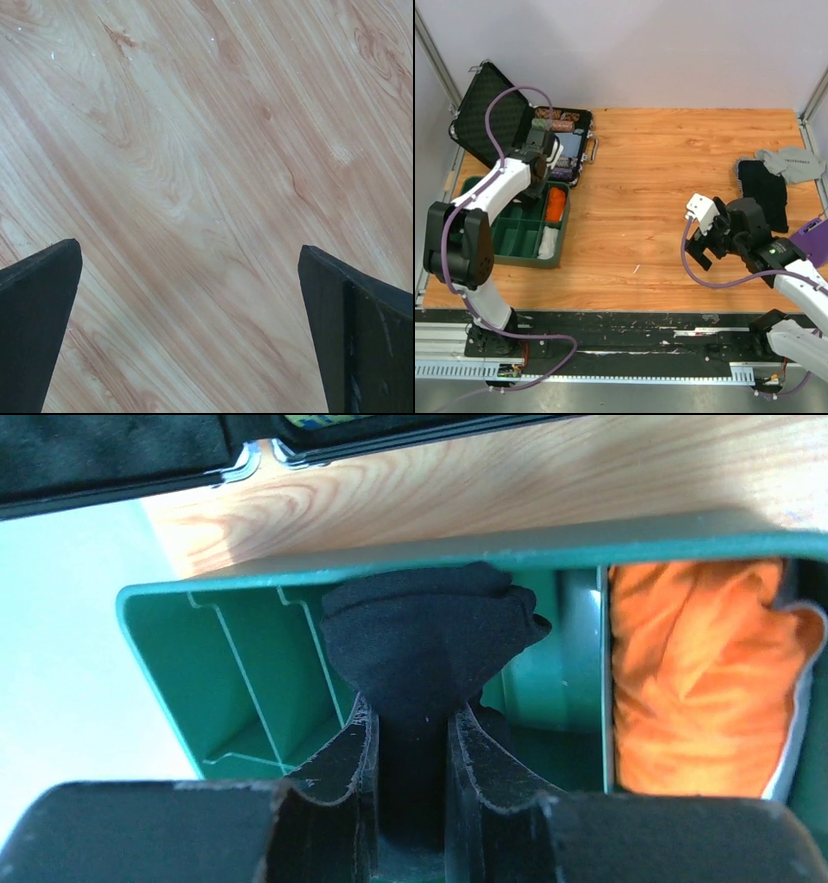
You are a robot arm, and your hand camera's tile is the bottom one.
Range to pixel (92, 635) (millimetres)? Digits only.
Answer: 328
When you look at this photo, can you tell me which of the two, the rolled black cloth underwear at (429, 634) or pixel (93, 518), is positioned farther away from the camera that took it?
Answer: pixel (93, 518)
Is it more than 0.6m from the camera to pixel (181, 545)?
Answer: No.
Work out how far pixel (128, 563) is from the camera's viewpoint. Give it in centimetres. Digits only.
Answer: 34.9
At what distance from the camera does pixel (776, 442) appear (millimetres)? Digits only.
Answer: 143
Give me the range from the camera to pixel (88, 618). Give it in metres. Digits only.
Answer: 0.325
